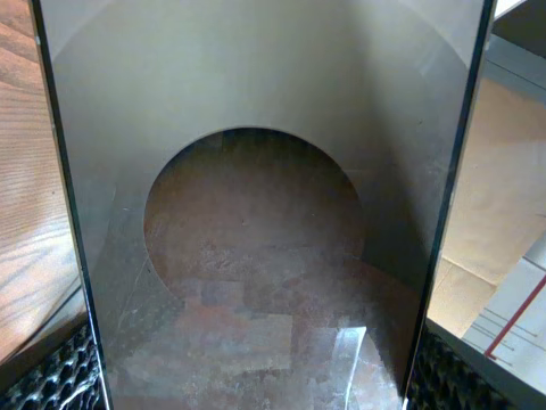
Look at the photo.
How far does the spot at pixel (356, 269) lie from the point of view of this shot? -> 80mm
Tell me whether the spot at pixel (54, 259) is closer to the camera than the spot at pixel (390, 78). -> No
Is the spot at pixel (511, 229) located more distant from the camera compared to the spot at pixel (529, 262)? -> No
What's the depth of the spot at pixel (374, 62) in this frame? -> 66mm
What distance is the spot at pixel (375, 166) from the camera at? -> 73mm
